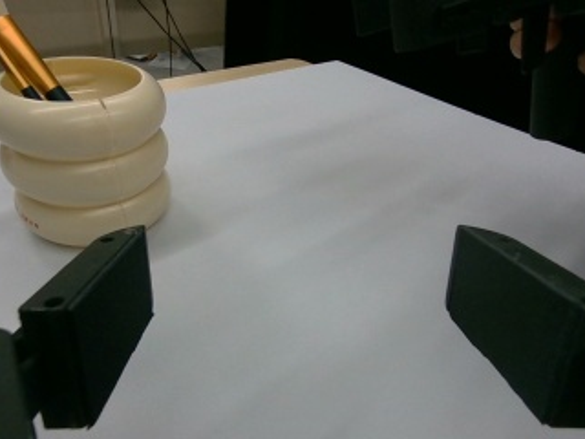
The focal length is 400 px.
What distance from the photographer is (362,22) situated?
0.254 meters

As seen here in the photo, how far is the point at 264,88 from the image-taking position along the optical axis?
0.539 metres

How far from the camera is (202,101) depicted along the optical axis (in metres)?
0.478

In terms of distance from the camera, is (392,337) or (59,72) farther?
(59,72)

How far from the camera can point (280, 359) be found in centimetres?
21.3

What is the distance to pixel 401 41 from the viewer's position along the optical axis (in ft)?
0.591

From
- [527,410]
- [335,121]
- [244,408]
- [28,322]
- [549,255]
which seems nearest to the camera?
[28,322]

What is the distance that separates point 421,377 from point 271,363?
0.081 m

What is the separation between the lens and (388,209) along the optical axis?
1.125 feet

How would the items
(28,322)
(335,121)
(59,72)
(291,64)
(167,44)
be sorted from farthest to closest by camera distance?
(167,44) → (291,64) → (335,121) → (59,72) → (28,322)

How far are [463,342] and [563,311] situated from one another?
0.615ft

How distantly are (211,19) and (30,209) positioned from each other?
170.4 cm

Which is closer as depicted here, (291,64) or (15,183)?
(15,183)

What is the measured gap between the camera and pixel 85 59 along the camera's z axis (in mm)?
259

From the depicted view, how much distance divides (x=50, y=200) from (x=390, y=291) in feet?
0.719

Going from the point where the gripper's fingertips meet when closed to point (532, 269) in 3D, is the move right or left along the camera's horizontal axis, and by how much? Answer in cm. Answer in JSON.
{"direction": "right", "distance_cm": 4.4}

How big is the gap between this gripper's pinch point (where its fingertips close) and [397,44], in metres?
0.119

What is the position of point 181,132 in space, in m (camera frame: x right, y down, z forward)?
(-0.115, -0.090, 0.405)

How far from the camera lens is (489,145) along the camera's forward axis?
18.76 inches

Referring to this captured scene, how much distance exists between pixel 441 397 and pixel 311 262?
112mm

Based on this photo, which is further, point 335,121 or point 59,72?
point 335,121

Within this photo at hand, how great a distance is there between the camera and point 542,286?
75mm

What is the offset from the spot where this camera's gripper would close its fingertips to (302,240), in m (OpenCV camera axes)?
(0.004, 0.008, 0.181)

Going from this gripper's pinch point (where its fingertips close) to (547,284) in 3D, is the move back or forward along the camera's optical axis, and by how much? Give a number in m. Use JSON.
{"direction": "back", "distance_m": 0.039}

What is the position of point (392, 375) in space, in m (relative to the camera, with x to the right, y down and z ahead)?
(0.053, 0.084, 0.215)

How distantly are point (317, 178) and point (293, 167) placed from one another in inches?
1.06

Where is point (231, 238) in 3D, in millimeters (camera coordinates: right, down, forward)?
(-45, 14, 285)
